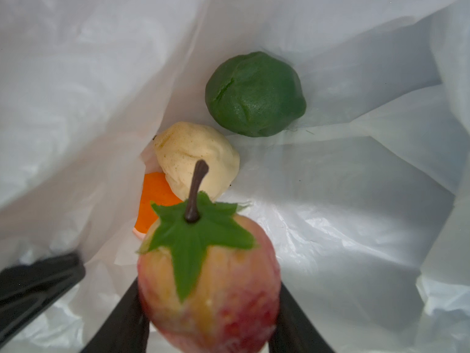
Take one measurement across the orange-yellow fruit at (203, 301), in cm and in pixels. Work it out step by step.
Actual size ≈ 4.7 cm
Edge pixels: (153, 323), (279, 269)
Apparent size = √((279 - 153)² + (323 - 269)²) = 137 px
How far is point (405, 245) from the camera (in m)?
0.17
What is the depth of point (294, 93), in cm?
16.0
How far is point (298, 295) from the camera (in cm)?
19.5
